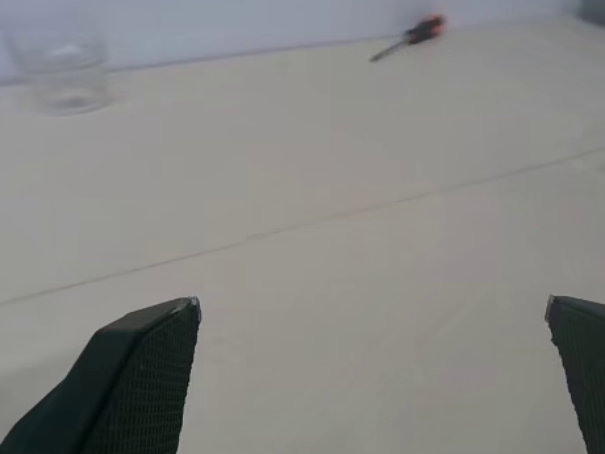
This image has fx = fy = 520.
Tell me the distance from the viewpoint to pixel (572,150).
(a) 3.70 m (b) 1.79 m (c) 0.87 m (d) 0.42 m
(d)
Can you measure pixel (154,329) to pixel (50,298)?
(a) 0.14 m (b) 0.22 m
(b)
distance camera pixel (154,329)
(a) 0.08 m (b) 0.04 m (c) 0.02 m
(a)
